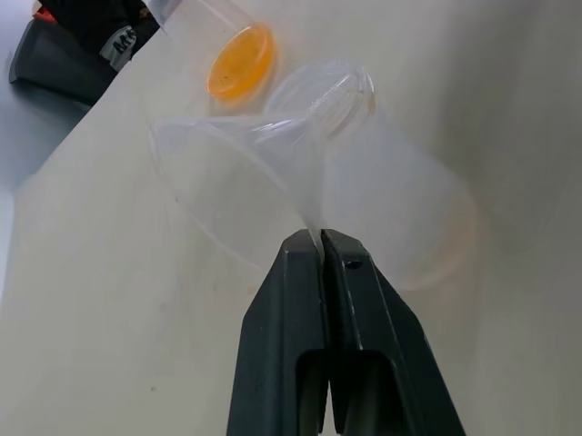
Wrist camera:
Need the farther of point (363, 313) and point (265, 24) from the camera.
point (265, 24)
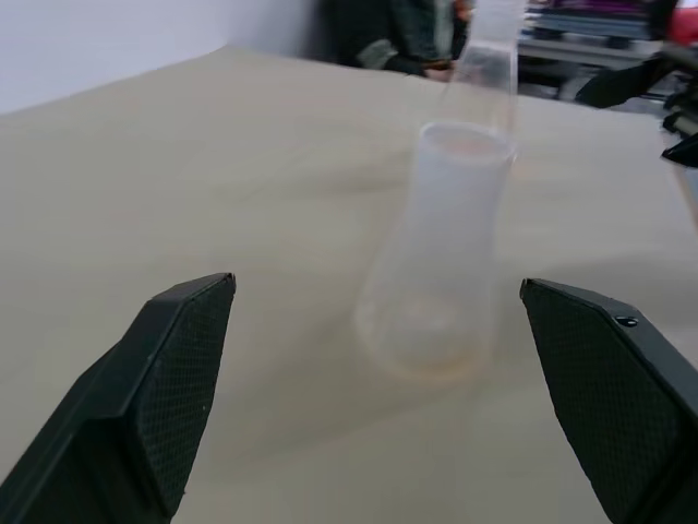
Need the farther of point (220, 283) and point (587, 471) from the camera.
point (220, 283)
